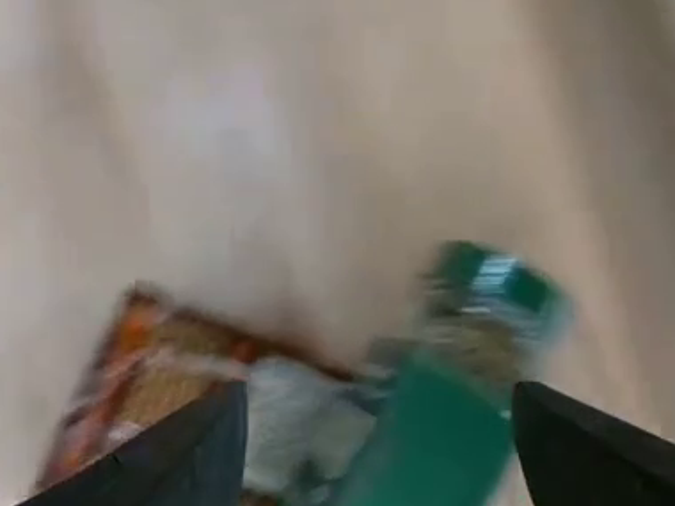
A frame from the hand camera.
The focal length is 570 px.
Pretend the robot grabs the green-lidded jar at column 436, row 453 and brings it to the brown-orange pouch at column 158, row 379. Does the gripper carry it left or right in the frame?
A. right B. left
B
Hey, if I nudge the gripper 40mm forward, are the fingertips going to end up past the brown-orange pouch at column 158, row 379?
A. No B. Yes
A
